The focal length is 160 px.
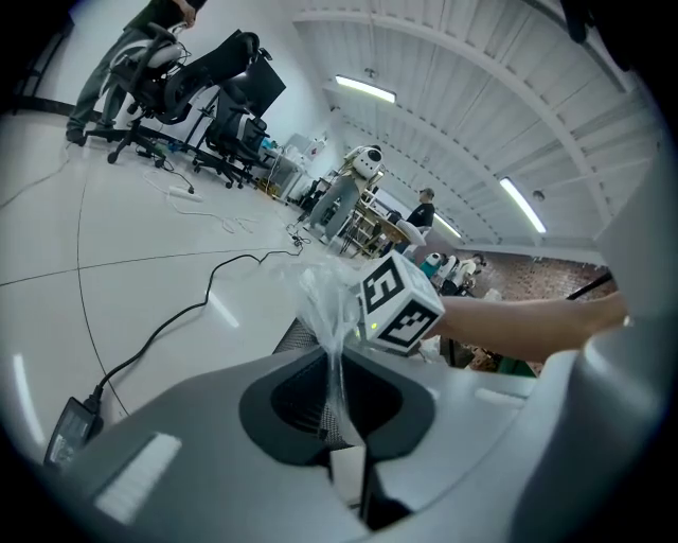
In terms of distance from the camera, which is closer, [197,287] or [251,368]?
[251,368]

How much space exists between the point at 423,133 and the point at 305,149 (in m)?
2.471

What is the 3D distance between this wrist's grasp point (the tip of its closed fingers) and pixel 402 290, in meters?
0.069

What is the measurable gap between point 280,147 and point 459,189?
4123 mm

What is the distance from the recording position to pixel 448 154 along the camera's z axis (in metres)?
2.412

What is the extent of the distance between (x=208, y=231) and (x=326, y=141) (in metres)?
4.795

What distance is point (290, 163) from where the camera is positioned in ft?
8.250

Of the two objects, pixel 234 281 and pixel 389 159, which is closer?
pixel 234 281

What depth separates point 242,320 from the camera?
0.383 meters

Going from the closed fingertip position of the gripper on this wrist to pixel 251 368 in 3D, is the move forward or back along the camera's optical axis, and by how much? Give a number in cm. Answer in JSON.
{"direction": "back", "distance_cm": 3.8}

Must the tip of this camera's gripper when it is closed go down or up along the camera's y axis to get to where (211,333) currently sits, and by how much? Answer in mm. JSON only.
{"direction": "down", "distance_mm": 91}

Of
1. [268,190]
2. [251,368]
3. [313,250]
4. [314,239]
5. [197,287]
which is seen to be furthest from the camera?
[268,190]

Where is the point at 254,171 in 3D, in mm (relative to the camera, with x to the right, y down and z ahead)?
(-1675, -2019, 2770)

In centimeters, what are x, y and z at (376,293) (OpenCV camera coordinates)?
(4.3, 2.5, 16.7)

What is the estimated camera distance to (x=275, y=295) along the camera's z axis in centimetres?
57.5

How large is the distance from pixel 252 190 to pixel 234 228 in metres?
1.761

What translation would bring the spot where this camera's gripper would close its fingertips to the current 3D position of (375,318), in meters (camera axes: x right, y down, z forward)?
(0.030, -0.006, 0.039)

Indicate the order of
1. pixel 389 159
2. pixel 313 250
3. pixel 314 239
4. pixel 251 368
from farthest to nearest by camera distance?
pixel 389 159, pixel 314 239, pixel 313 250, pixel 251 368

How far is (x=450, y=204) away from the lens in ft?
12.438

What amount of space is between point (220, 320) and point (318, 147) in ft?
13.873

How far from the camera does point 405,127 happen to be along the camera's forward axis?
2.570m

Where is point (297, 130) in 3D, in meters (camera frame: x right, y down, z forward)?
(-0.891, -3.146, 2.901)

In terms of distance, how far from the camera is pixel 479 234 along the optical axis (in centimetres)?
378.0

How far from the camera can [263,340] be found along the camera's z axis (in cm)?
37.8

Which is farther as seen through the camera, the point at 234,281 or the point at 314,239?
the point at 314,239

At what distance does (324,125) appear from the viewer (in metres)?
3.346

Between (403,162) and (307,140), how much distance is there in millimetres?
2619
